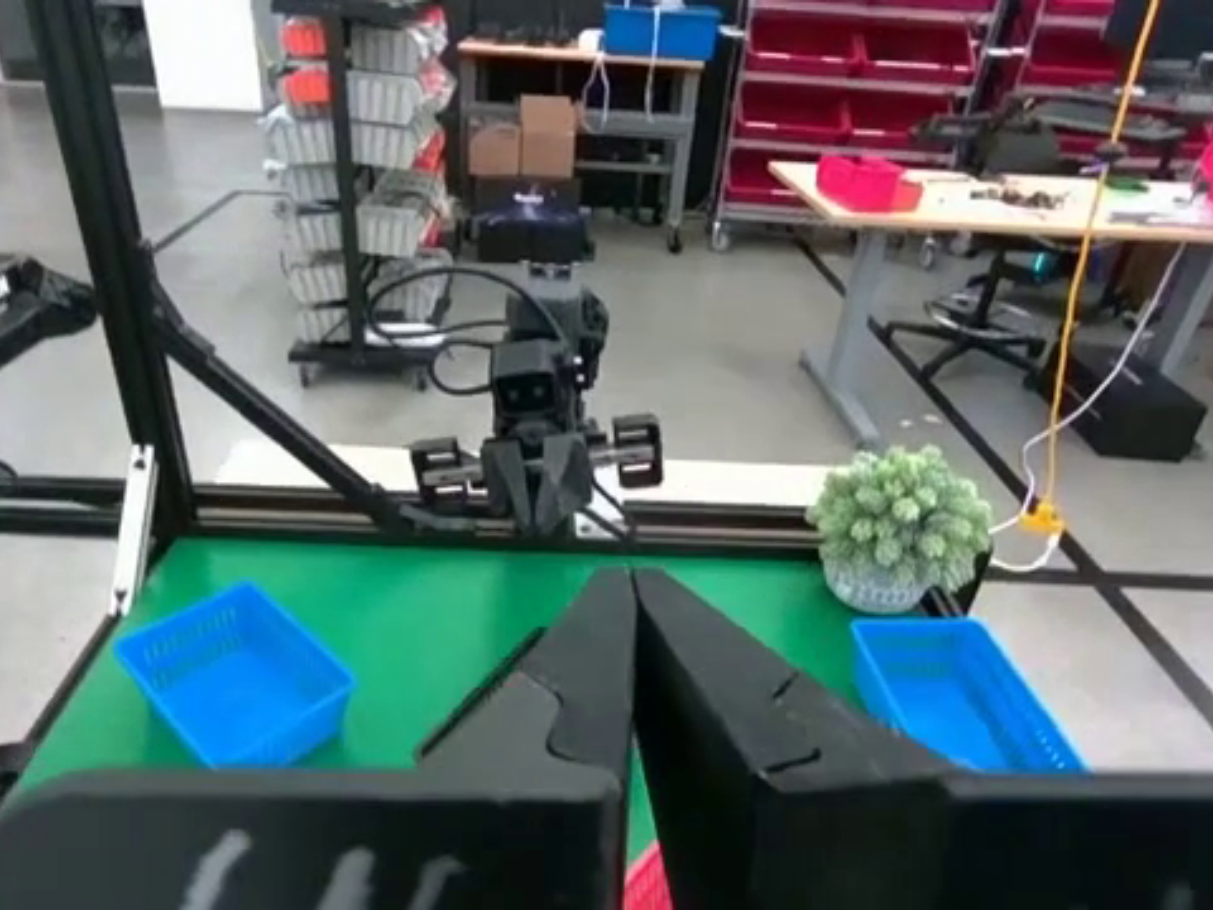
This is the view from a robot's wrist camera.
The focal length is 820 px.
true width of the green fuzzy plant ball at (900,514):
14.0 cm
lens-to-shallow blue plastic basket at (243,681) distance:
63.9 cm
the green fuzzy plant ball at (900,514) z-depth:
68.1 cm
